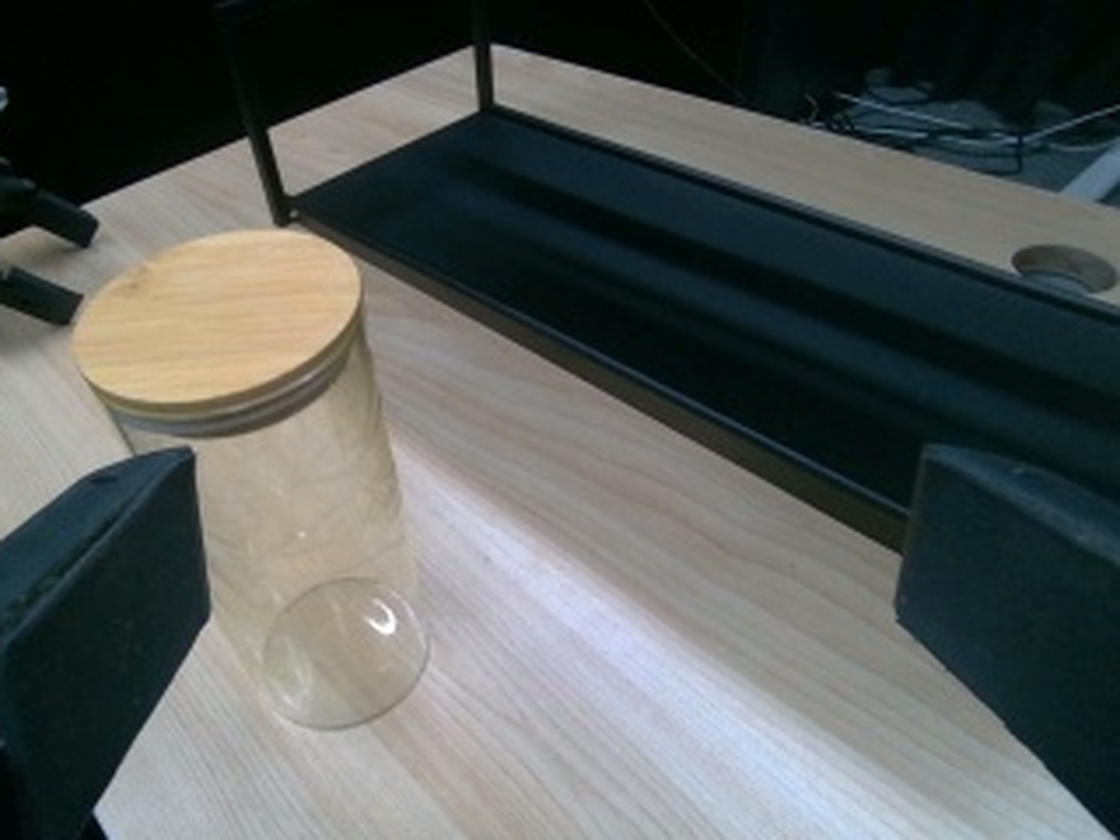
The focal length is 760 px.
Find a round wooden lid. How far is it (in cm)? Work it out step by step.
Location: (215, 327)
Edge pixels: (85, 374), (355, 276)
Size in the image = sqrt((355 - 85)^2 + (374 - 276)^2) = 287 px
Real size ≈ 6.4 cm
Depth = focal length * real size / size in the image = 760 * 6.4 / 287 = 16.9 cm
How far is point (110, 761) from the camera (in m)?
0.073
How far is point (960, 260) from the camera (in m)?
0.400
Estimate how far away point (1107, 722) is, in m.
0.068
